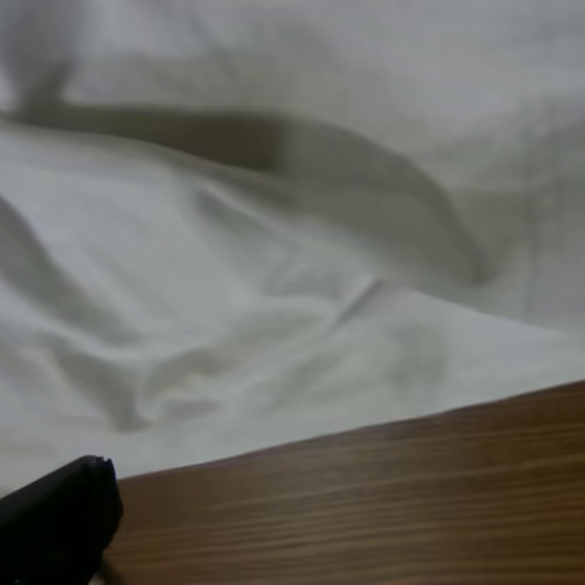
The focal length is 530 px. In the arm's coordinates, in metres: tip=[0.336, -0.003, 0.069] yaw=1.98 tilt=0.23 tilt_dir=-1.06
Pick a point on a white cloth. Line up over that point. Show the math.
White cloth: at (355, 233)
Going straight down, the gripper lands at: (418, 295)
Error right in the image: about -0.020 m
Error up in the image: about 0.019 m
Image right, in the arm's axes = (cos(yaw), sin(yaw)) = (cos(1.98), sin(1.98)) = (-0.398, 0.917)
Image up, in the arm's axes = (-sin(yaw), cos(yaw)) = (-0.917, -0.398)
Move = error right * image right + error up * image up = -0.020 * (-0.398, 0.917) + 0.019 * (-0.917, -0.398) = (-0.009, -0.026) m
Goal = tip + move = (0.336, -0.003) + (-0.009, -0.026) = (0.327, -0.029) m
Distance to move = sqrt((-0.009)^2 + (-0.026)^2) = 0.028 m
Lined up to begin with (within 0.02 m)? 0.028 >= 0.02, so no
